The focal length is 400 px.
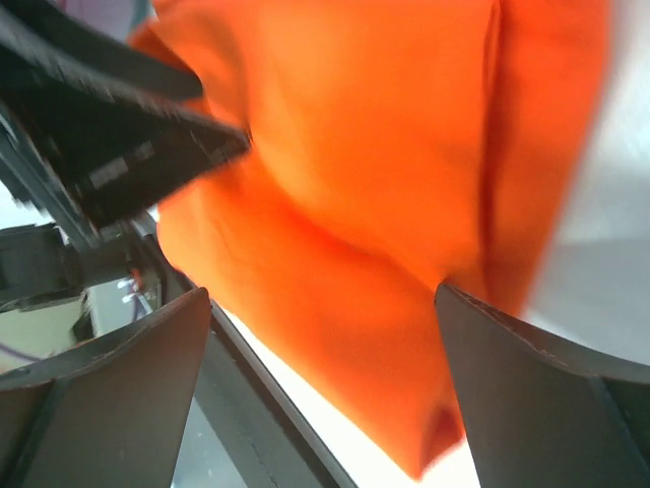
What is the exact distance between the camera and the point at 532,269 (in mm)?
134

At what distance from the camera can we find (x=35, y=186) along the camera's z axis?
0.467 feet

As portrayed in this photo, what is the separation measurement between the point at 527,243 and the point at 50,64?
169mm

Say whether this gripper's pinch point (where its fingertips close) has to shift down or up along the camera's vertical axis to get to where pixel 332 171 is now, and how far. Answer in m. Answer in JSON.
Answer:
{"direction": "up", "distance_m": 0.050}

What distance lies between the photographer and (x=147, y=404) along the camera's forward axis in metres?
0.10

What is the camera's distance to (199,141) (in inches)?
6.94

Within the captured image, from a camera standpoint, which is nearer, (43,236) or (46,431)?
(46,431)

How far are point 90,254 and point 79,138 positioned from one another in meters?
0.35

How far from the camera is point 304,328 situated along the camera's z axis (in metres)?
0.19

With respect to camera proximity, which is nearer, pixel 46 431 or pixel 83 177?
pixel 46 431

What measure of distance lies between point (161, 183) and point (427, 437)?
152 millimetres

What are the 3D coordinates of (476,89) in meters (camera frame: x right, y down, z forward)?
(0.046, -0.049, 0.121)

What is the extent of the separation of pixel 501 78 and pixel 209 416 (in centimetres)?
42.0

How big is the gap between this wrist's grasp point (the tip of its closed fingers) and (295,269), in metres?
0.04

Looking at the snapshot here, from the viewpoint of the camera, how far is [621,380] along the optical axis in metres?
0.06

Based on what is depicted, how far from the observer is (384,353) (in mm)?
164

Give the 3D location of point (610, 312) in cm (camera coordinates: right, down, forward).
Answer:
(8.7, 1.9, 12.0)

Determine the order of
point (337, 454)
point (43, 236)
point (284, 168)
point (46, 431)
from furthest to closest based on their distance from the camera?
point (43, 236) → point (337, 454) → point (284, 168) → point (46, 431)

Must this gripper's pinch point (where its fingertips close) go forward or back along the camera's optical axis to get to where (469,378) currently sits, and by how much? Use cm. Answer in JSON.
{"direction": "back", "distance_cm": 3.2}

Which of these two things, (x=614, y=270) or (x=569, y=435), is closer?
(x=569, y=435)

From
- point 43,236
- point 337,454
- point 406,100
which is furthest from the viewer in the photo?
point 43,236

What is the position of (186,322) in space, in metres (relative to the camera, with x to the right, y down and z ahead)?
(-0.044, 0.023, 0.123)

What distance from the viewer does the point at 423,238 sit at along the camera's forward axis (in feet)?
0.49

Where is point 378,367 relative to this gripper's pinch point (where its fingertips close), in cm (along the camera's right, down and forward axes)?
(2.3, 3.2, 1.5)

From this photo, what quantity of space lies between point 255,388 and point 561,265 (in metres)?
0.27

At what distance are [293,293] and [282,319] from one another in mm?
16

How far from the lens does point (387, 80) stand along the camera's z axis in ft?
0.46
